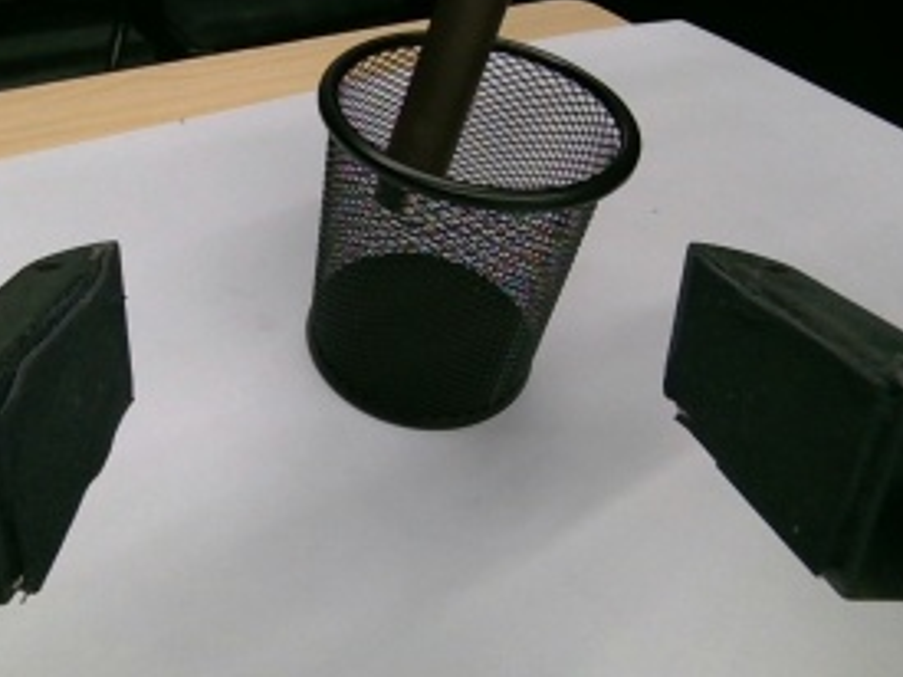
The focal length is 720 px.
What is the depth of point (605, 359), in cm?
26.9
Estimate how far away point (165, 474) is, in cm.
21.6
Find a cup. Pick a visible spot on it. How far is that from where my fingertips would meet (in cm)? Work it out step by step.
Where the fingertips would meet: pixel (418, 295), depth ≈ 11.2 cm
Cup: pixel (448, 244), depth ≈ 18.5 cm
Ahead = object depth - fingertip depth = 18.5 - 11.2 = 7.3 cm
Right of the fingertips ≈ 1.4 cm
Down from the fingertips ≈ -1.2 cm
Distance = √(ahead² + right² + down²) = √(7.3² + 1.4² + (-1.2)²) = 7.5 cm
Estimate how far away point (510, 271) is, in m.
0.193
